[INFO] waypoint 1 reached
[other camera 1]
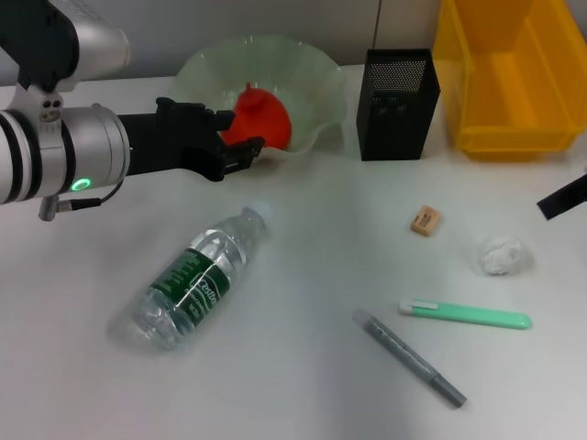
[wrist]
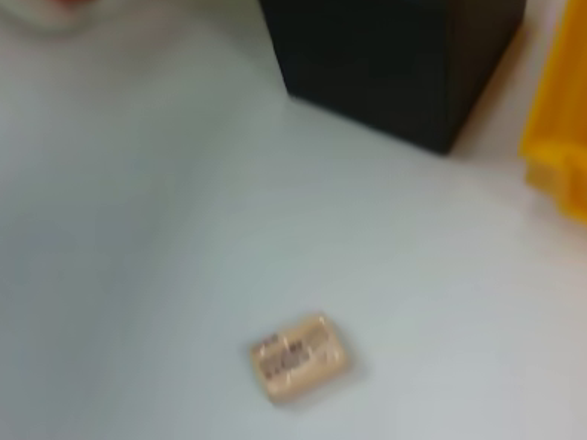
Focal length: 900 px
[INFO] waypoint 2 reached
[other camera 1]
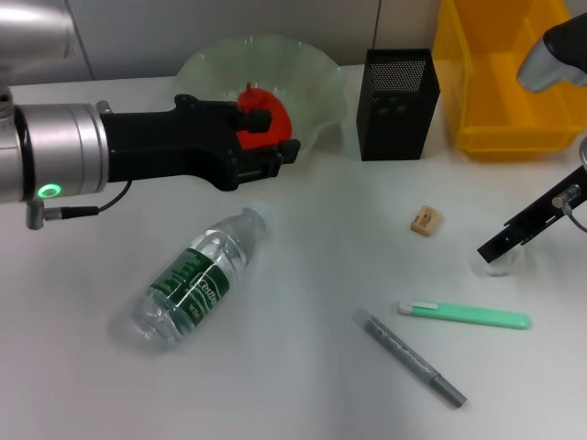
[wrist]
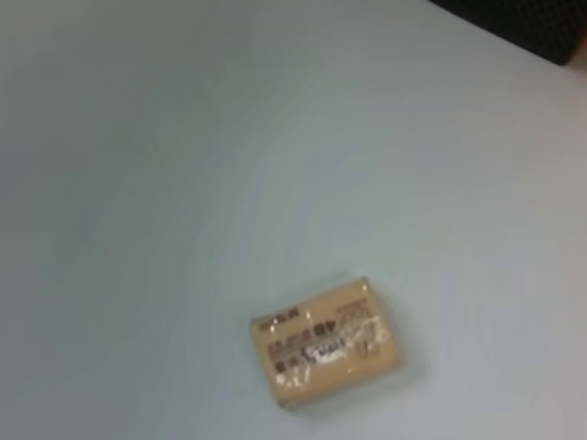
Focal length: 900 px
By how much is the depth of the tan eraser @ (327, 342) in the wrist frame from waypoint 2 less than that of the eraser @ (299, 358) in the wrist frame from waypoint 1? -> 10 centimetres
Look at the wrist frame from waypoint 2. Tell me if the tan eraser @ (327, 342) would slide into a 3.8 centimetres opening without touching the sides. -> yes
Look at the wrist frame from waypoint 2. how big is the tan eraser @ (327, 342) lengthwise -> approximately 3 centimetres
